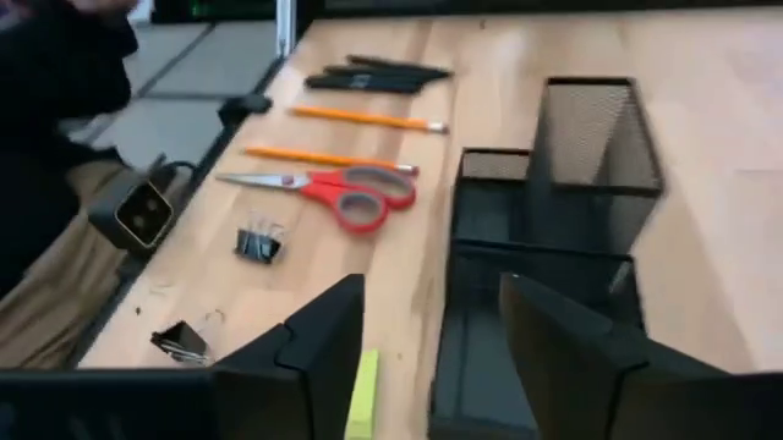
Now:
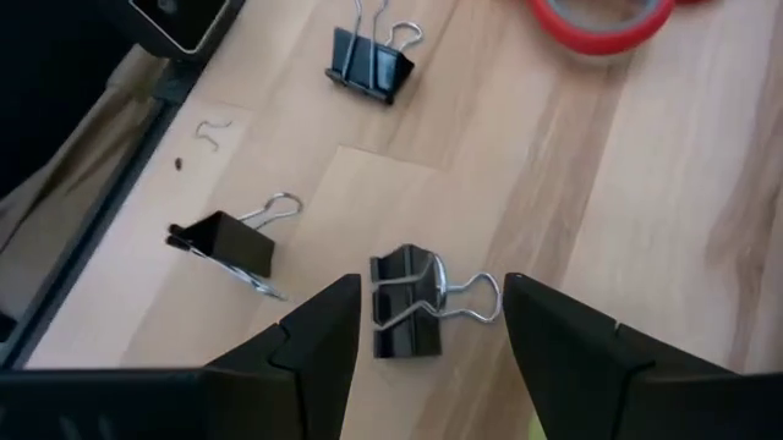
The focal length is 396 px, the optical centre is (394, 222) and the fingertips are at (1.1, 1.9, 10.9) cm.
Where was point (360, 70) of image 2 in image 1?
[252, 248]
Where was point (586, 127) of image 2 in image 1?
[361, 264]
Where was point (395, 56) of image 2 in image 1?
[271, 240]
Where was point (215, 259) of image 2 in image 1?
[181, 345]
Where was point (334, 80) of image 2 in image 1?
[238, 254]
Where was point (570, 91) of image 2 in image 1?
[354, 249]
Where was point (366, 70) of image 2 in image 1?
[256, 248]
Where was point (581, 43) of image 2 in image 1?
[354, 229]
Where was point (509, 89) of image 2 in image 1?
[327, 251]
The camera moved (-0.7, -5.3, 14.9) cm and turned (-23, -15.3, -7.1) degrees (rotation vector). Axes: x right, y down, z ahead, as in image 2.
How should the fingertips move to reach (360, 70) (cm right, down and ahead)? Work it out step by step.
In image 1: (252, 248)
Lens distortion: small
Corrected for the turn = (252, 248) rotated by (23, 15.3, 7.1) degrees = (367, 75)
Disparity in x = 367 − 360 = 7 px, too small to triangulate
Depth by eye ≈ 15.6 cm
Right of the camera = (x − centre x) × depth ÷ focal length = (360 − 394) × 15.6 ÷ 396 = -1.3 cm
Down from the camera = (y − centre y) × depth ÷ focal length = (70 − 222) × 15.6 ÷ 396 = -6.0 cm
From the fingertips = (right, down, depth) − fingertips = (-1.3, -6.0, 15.6) − (1.1, 1.9, 10.9) = (-2.4, -7.9, 4.7) cm
Would closing now pinch that exact spot? no
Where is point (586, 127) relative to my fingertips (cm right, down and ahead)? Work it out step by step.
In image 1: (361, 264)
Lens distortion: small
Corrected for the turn = (361, 264) rotated by (23, 15.3, 7.1) degrees = (475, 102)
Disparity in x = 475 − 586 = -111 px
Pixels from centre = 475 − 394 = 81 px
Depth = (focal length × move right − pixels from centre × move ahead) ÷ disparity = (396 × (-0.7) − 81 × 14.9) ÷ (-111) = (-277.2 − 1206.9) ÷ (-111) = -1484.1 ÷ (-111) = 13.4 cm
Right of the camera = (x − centre x) × depth ÷ focal length = (586 − 394) × 13.4 ÷ 396 = 6.5 cm
Down from the camera = (y − centre y) × depth ÷ focal length = (127 − 222) × 13.4 ÷ 396 = -3.2 cm
From the fingertips = (right, down, depth) − fingertips = (6.5, -3.2, 13.4) − (1.1, 1.9, 10.9) = (5.4, -5.1, 2.5) cm
Would closing now pinch that exact spot? no
